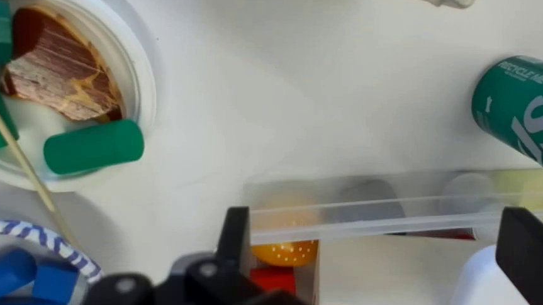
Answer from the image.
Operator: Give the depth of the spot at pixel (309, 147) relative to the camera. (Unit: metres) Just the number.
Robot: 0.360
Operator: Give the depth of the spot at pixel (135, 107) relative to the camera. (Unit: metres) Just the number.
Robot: 0.324
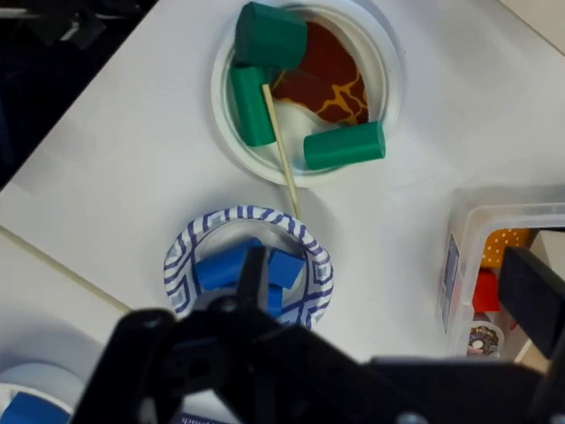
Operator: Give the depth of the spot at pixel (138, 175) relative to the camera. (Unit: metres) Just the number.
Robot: 0.381
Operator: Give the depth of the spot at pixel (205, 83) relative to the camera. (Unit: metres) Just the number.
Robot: 0.346
